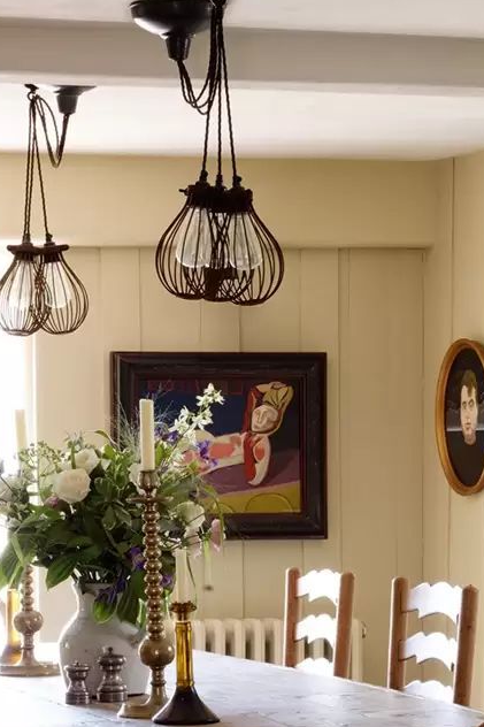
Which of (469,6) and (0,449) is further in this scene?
(0,449)

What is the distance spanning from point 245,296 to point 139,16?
66 cm

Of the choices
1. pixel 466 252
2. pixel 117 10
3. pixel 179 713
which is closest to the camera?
pixel 179 713

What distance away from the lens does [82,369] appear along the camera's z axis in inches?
272

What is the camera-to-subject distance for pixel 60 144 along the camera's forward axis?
572 cm

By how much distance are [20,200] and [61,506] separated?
285cm

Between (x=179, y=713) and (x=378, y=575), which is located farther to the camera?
(x=378, y=575)

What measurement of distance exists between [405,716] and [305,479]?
322cm

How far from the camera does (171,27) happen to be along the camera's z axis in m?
4.33

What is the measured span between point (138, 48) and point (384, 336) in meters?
2.71

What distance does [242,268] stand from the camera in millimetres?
4148

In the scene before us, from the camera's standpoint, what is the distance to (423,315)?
7.18m

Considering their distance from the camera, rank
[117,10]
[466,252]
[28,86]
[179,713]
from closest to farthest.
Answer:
1. [179,713]
2. [117,10]
3. [28,86]
4. [466,252]

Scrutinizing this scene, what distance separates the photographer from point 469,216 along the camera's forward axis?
6801mm

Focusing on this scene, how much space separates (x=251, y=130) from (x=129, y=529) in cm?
249

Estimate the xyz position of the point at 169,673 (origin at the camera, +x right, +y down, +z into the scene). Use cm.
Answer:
(-17, 74, 468)

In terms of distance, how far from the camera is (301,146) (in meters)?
6.65

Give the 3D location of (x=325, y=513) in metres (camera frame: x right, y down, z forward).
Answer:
(0.30, 0.54, 7.04)

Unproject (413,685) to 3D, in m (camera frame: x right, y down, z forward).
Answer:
(0.41, 0.77, 4.71)

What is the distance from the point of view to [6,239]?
22.1 ft

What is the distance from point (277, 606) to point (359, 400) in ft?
2.62

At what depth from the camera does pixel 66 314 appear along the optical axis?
569 centimetres

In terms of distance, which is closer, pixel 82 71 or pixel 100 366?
pixel 82 71
